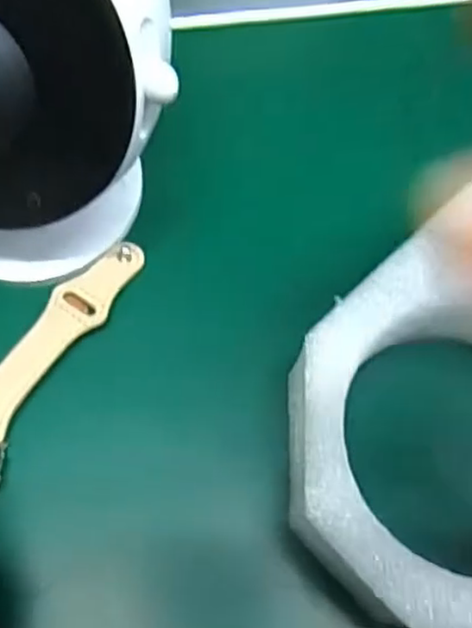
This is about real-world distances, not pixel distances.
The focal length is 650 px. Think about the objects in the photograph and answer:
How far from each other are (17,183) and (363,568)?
15.3 cm

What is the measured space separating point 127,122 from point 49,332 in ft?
0.254

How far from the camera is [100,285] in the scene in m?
0.243

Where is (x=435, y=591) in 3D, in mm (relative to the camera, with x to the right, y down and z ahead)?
(54, 76, 174)

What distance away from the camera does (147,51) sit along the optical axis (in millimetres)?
186

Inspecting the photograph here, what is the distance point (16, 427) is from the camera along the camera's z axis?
0.714 feet

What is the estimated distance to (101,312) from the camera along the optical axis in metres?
0.237

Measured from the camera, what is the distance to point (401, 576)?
0.575ft

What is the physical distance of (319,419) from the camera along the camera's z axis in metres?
0.194

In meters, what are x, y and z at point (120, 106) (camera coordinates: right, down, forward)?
(-0.033, -0.054, 0.191)

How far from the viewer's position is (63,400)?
227 mm

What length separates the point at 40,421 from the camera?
0.221 meters

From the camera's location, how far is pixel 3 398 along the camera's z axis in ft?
0.717

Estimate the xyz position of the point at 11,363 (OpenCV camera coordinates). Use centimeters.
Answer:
(-8.0, 1.8, 22.3)
